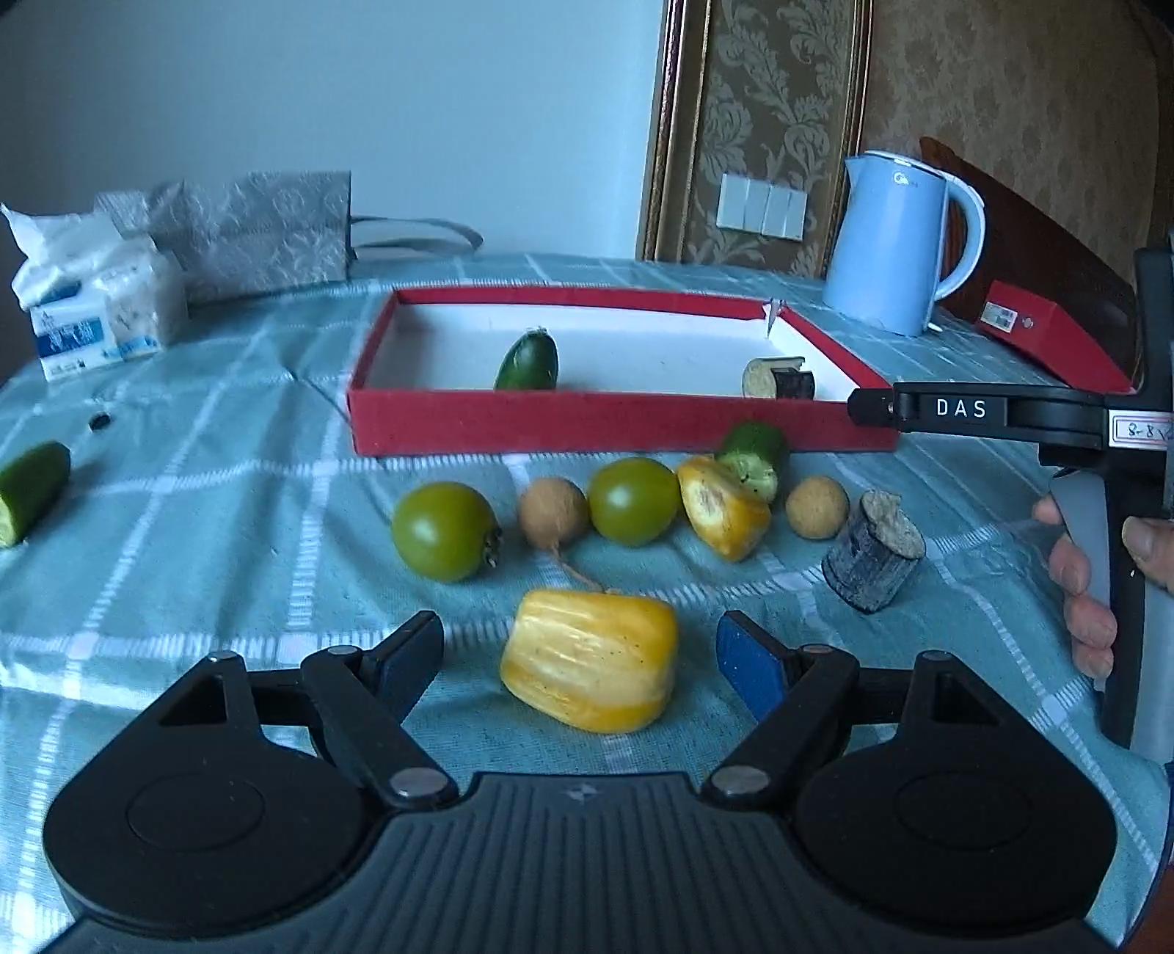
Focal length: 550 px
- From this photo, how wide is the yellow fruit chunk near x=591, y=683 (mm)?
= 46
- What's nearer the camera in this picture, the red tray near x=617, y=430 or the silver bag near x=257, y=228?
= red tray
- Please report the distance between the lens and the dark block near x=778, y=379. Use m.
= 0.304
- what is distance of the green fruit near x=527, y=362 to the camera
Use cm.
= 27.5
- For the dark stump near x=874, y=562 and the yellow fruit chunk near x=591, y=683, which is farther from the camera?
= dark stump
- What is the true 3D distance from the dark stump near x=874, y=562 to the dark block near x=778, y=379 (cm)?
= 15.4
